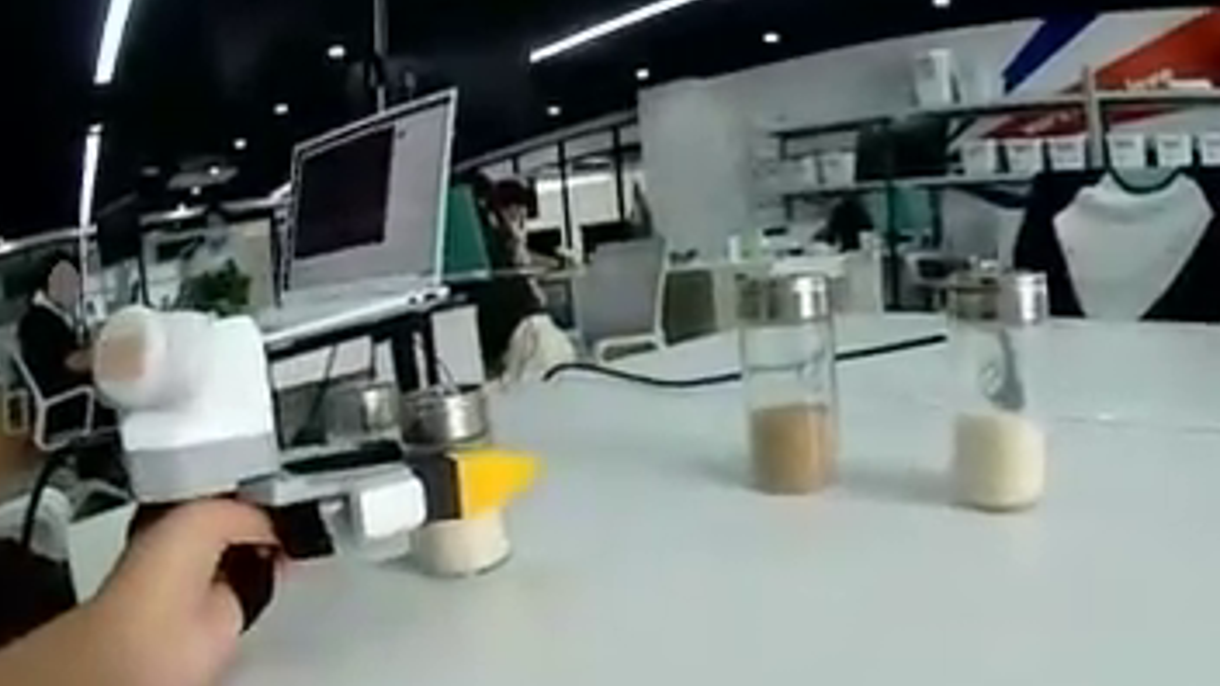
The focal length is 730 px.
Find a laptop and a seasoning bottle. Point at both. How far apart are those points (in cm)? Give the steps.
Laptop: pixel (365, 226), depth: about 83.6 cm
Seasoning bottle: pixel (788, 341), depth: about 39.9 cm
Gap in the image plane: about 50.5 cm
Depth gap = 83.6 - 39.9 = 43.7 cm
Straight-line distance = sqrt(gap in the image plane^2 + depth gap^2) = sqrt(50.5^2 + 43.7^2) = 66.8 cm
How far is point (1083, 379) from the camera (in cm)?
62.9
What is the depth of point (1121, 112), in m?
3.998
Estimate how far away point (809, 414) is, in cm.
40.8
